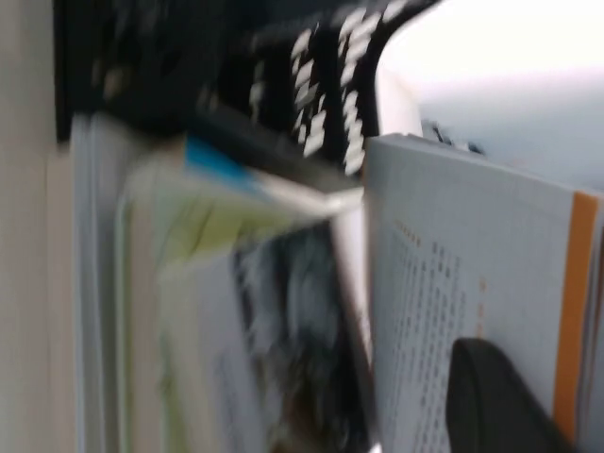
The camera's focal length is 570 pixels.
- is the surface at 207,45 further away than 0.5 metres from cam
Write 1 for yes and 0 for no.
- 0
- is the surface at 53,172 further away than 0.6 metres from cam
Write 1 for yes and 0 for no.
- 0
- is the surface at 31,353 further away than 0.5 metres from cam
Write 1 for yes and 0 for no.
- 0
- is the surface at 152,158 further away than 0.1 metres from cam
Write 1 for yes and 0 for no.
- 1
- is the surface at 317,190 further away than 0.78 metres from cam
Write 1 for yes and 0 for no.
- 0
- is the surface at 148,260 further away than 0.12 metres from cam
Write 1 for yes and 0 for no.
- 1
